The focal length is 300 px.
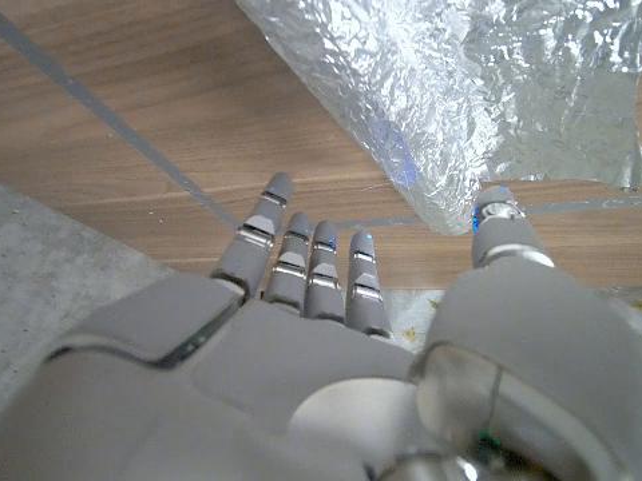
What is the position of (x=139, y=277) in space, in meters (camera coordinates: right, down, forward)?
(-0.296, 0.058, 0.533)

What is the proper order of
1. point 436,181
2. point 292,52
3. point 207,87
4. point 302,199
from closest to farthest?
point 292,52
point 436,181
point 207,87
point 302,199

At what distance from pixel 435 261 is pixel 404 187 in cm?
25.7

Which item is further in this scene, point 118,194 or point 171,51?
point 118,194

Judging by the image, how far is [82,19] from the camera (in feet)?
0.65

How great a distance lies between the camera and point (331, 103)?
160 millimetres

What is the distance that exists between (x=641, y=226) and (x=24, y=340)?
729mm

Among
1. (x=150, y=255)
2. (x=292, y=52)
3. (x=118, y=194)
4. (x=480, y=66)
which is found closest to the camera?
(x=292, y=52)

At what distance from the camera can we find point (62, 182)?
36.8 cm

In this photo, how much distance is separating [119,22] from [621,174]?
1.082 feet

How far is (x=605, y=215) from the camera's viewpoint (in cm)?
28.4

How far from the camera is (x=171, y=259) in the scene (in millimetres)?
550

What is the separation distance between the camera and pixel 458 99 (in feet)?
0.64

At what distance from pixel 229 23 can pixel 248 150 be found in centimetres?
10.2

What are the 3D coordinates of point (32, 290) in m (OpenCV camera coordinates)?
(-0.349, 0.058, 0.410)

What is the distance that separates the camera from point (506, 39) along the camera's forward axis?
152mm

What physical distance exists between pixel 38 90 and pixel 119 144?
0.186 feet

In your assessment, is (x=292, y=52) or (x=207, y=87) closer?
(x=292, y=52)

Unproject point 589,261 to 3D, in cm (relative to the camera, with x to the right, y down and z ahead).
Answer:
(37.4, 2.7, 37.2)

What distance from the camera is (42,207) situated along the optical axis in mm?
421

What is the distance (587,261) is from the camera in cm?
37.2

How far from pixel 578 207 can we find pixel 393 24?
0.28m
